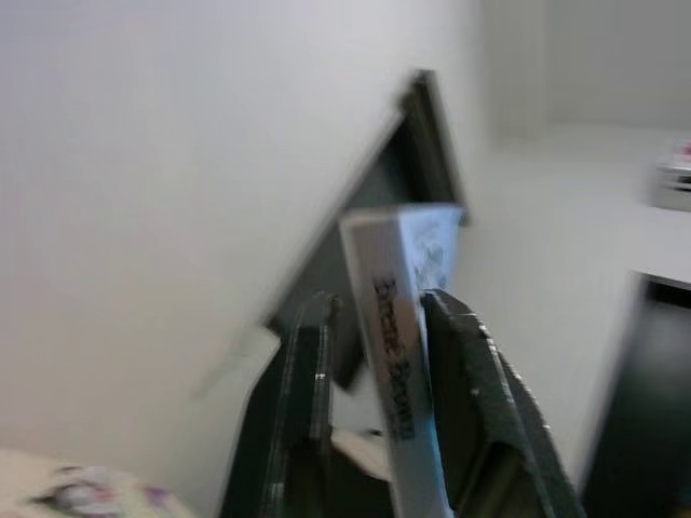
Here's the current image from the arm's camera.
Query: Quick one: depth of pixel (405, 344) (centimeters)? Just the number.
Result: 9.2
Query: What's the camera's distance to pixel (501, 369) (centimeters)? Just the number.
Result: 7.4
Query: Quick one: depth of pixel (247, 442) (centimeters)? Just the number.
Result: 6.5
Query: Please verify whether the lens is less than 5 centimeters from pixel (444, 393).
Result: no
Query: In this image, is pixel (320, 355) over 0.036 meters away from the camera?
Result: yes
